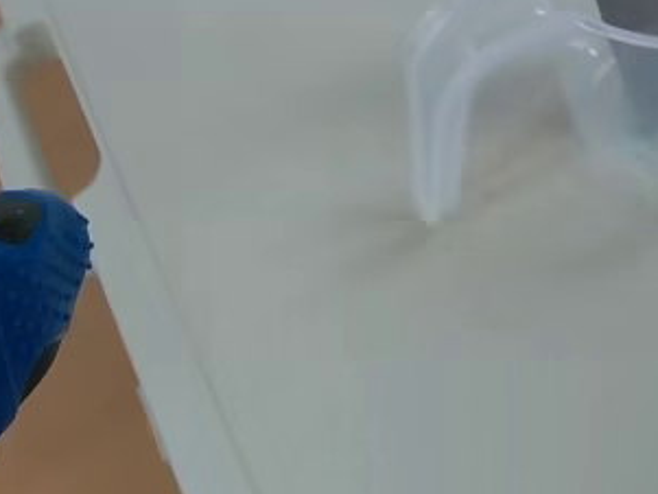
[request] What is the distance between the camera and point (130, 278)?
[reply] roughly 29.7 centimeters
[request] What is the distance between the camera and point (591, 193)?
[reply] roughly 28.7 centimeters
[request] What is the distance between the camera and point (186, 307)?
[reply] roughly 29.0 centimeters
[request] What is the distance between the camera and point (471, 272)?
[reply] roughly 28.3 centimeters
